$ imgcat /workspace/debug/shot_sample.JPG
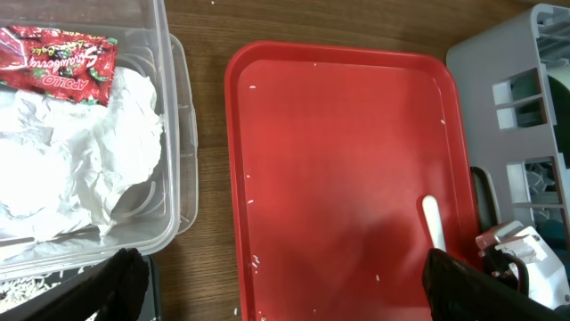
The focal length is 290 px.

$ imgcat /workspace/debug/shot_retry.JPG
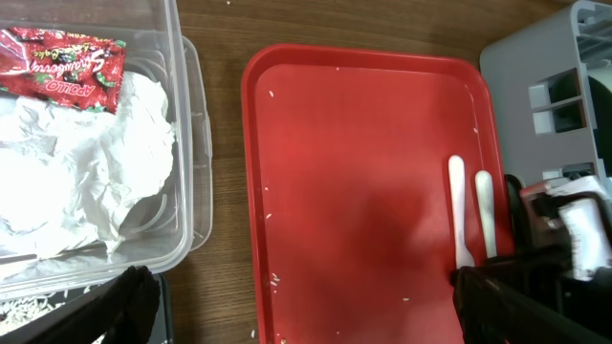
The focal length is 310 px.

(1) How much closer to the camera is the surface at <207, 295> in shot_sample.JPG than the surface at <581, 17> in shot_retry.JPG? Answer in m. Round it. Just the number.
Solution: 0.07
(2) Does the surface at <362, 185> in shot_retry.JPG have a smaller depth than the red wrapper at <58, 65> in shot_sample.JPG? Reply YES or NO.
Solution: NO
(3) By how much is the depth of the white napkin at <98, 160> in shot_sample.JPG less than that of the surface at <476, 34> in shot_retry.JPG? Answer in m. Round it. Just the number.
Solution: 0.19
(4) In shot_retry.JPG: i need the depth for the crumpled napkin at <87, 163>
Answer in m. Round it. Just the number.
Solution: 0.21
